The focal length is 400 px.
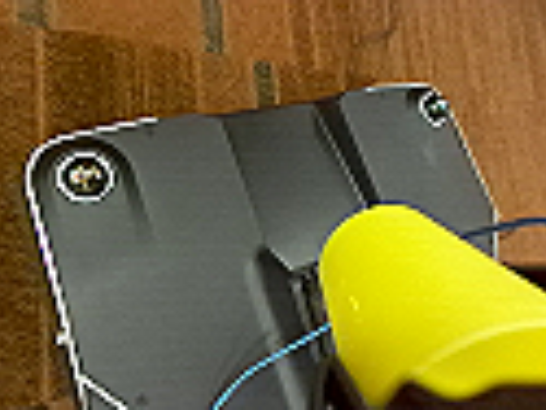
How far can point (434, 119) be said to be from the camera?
676 millimetres

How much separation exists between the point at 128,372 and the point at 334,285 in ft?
1.038

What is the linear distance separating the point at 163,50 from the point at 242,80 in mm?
168

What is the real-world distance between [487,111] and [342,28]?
0.466 m

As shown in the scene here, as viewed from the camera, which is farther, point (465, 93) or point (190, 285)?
point (465, 93)

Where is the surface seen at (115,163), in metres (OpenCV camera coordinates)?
(-0.169, -0.045, 0.427)

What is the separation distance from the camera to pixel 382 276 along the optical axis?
12.6 cm

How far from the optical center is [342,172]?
56.1 cm

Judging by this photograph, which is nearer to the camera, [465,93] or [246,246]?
[246,246]

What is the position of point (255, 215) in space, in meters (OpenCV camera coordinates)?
(-0.020, 0.013, 0.466)

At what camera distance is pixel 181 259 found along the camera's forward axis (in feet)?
1.385

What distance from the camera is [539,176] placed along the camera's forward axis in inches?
43.65

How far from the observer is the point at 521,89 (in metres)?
1.134

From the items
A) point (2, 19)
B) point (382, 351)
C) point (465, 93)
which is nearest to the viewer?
point (382, 351)

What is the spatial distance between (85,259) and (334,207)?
30.7 cm

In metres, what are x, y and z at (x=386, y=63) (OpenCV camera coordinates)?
(0.290, -0.362, 1.003)

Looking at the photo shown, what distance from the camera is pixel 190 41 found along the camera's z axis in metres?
0.800

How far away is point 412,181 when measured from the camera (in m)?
0.626

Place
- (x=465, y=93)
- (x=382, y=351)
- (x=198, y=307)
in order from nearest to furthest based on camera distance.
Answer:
(x=382, y=351) → (x=198, y=307) → (x=465, y=93)

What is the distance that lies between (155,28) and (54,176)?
0.481 m

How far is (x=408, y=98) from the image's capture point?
65.8cm

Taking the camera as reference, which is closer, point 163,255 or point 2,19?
point 163,255
